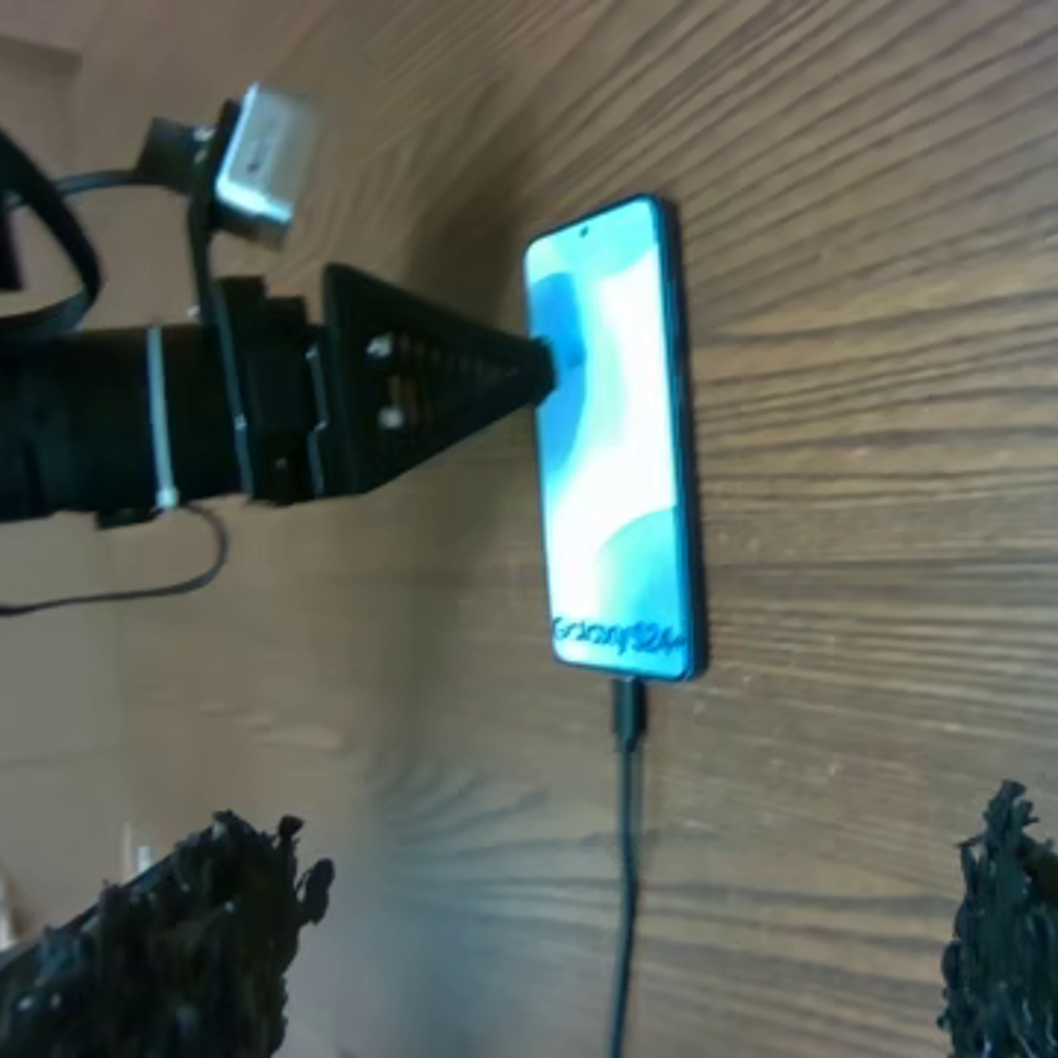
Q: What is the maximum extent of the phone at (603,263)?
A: ~16.0 cm
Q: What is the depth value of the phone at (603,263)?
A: ~32.5 cm
